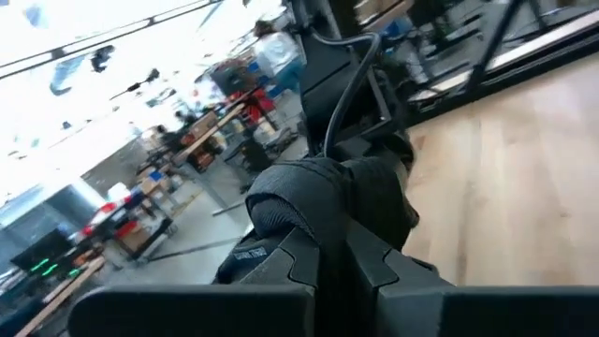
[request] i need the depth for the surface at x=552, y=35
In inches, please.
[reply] 23.1 inches
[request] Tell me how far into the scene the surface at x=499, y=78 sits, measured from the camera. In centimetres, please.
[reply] 57.9 centimetres
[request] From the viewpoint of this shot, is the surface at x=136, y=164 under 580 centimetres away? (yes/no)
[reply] yes
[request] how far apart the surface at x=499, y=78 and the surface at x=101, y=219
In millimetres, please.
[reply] 4541 millimetres
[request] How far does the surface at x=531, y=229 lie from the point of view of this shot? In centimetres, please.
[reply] 31.8 centimetres
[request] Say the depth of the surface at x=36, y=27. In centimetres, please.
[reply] 339.6 centimetres
